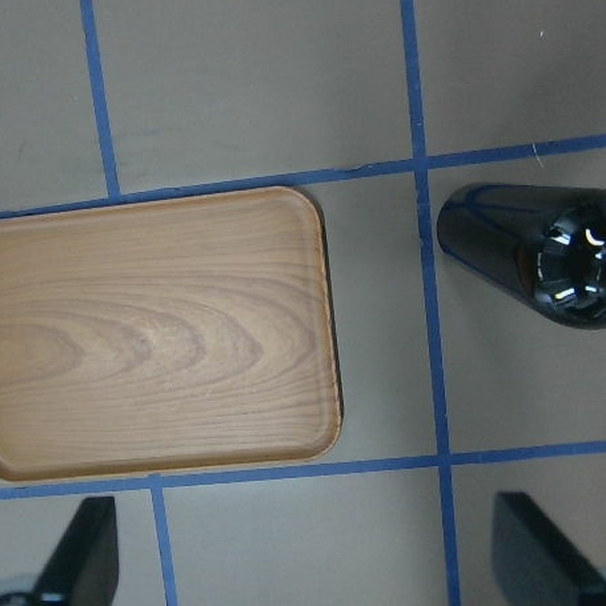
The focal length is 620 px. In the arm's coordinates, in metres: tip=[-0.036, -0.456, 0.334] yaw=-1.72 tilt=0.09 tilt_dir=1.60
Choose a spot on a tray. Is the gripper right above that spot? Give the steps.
Tray: pixel (152, 336)
Going straight down, the gripper lands at: (305, 308)
Offset right in the picture ~ -0.127 m
Offset up in the picture ~ -0.024 m
Picture right, in the arm's axes = (cos(yaw), sin(yaw)) = (cos(-1.72), sin(-1.72)) = (-0.149, -0.989)
Picture up, in the arm's axes = (-sin(yaw), cos(yaw)) = (0.989, -0.149)
Move = offset right * picture right + offset up * picture up = -0.127 * (-0.149, -0.989) + (-0.024) * (0.989, -0.149) = (-0.005, 0.129) m
Goal = tip + move = (-0.036, -0.456) + (-0.005, 0.129) = (-0.041, -0.327) m
Distance to move = sqrt((-0.005)**2 + 0.129**2) = 0.129 m
Lined up (within 0.02 m)? 0.129 >= 0.02, so no
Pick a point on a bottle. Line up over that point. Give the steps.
Bottle: pixel (585, 256)
Going straight down, the gripper lands at: (305, 308)
Offset right in the picture ~ 0.135 m
Offset up in the picture ~ 0.054 m
Picture right, in the arm's axes = (cos(yaw), sin(yaw)) = (cos(-1.72), sin(-1.72)) = (-0.149, -0.989)
Picture up, in the arm's axes = (-sin(yaw), cos(yaw)) = (0.989, -0.149)
Move = offset right * picture right + offset up * picture up = 0.135 * (-0.149, -0.989) + 0.054 * (0.989, -0.149) = (0.033, -0.142) m
Goal = tip + move = (-0.036, -0.456) + (0.033, -0.142) = (-0.003, -0.598) m
Distance to move = sqrt(0.033**2 + (-0.142)**2) = 0.146 m
Lined up before the move (within 0.02 m)? 0.146 >= 0.02, so no
